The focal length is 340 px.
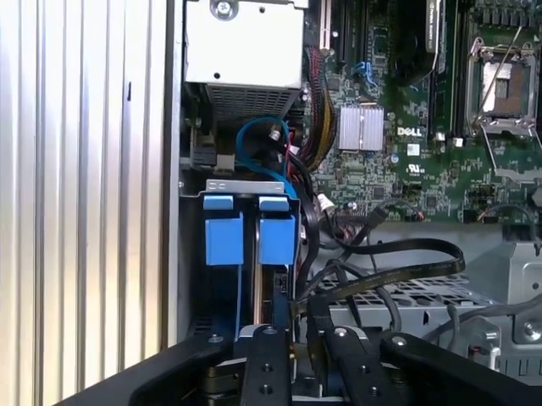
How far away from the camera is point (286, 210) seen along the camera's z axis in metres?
0.189

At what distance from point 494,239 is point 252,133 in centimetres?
30.0

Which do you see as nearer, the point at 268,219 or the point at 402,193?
the point at 268,219

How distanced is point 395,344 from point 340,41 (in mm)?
296

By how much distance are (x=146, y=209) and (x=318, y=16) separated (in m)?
0.249

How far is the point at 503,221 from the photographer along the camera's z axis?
35.5 centimetres

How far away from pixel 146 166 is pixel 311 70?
18.5cm

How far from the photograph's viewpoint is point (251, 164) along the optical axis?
24.8 cm

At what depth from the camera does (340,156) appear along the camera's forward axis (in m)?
0.330

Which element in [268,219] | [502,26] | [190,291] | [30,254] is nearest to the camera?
[268,219]

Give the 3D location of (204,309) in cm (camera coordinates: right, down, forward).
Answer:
(-6.1, 9.4, 30.5)

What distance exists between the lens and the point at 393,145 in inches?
13.26

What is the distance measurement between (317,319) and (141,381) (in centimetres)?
7.0

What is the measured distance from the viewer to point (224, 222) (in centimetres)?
18.7

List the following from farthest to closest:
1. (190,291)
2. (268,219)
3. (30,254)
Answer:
1. (30,254)
2. (190,291)
3. (268,219)

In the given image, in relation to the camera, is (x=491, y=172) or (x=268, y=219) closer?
(x=268, y=219)

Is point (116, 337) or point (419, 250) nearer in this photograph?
point (116, 337)

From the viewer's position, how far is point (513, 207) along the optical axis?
35.5 cm

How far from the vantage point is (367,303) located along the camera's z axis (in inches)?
10.72

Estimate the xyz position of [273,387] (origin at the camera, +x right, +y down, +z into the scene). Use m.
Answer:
(0.001, 0.044, 0.080)

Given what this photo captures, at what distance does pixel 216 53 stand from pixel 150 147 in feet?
0.601

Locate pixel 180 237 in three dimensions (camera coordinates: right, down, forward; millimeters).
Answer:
(-50, 17, 184)

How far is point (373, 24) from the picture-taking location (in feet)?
1.078
